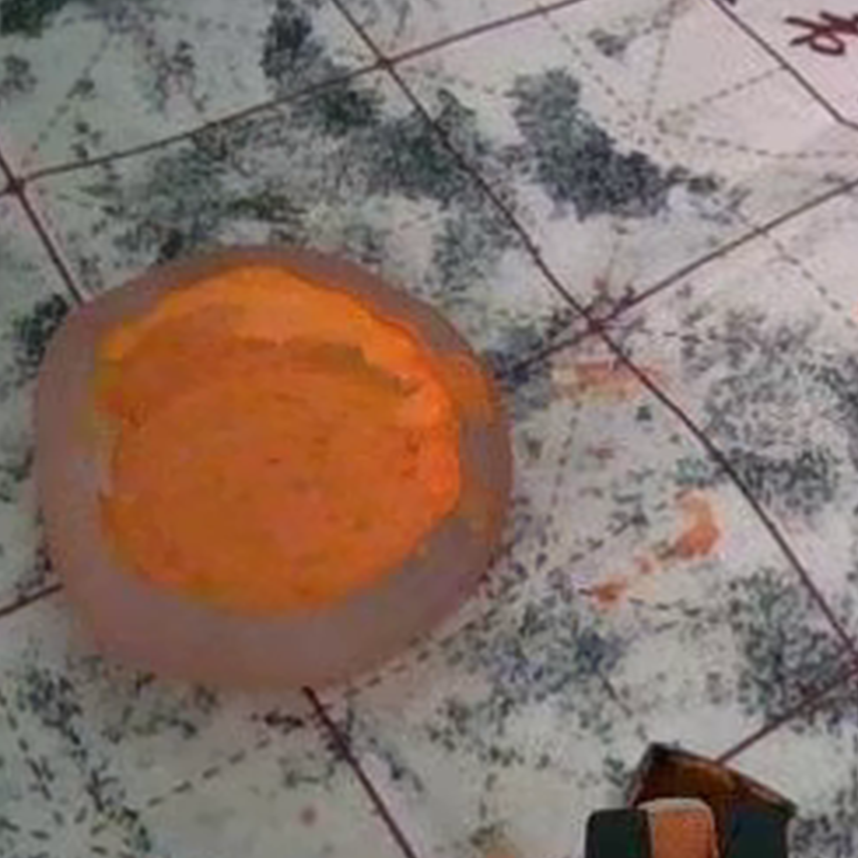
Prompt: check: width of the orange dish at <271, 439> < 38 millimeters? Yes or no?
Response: no

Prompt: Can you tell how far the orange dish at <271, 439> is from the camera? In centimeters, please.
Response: 27.9 centimeters

